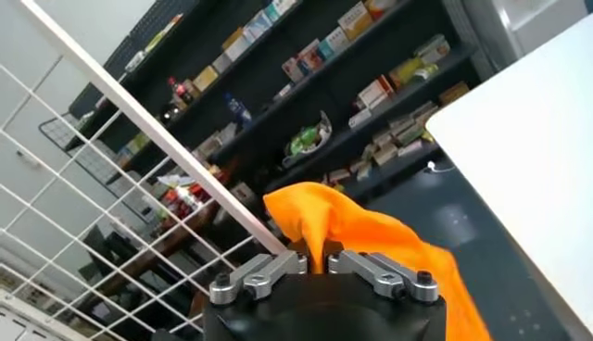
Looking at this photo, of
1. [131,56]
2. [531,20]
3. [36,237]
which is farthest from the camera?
[36,237]

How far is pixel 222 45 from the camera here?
161.9cm

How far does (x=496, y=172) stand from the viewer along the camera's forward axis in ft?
1.293

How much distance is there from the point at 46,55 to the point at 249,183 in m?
1.429

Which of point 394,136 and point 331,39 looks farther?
point 394,136

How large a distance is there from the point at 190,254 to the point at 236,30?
156.8cm

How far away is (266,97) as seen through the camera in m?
1.910

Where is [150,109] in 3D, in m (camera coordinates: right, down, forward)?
(-0.964, -0.411, 1.963)

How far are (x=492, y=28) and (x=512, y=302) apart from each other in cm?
117.2

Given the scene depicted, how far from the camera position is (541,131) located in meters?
0.392

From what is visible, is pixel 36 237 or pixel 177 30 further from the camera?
pixel 36 237

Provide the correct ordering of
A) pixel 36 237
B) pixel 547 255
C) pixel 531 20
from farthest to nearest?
pixel 36 237, pixel 531 20, pixel 547 255

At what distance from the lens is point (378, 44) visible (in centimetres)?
169.7

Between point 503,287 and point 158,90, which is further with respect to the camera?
point 158,90

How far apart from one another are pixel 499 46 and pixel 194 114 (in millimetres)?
1745

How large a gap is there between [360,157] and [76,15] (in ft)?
6.127

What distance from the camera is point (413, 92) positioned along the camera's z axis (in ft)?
5.091

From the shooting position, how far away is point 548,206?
318 millimetres

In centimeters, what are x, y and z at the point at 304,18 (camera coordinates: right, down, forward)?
(2.8, -85.3, 167.7)

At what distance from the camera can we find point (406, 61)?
1.721 meters

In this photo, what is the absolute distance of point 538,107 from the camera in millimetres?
425

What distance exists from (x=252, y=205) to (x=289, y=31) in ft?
3.518

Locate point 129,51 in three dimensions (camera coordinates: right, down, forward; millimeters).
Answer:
(-989, -708, 1754)
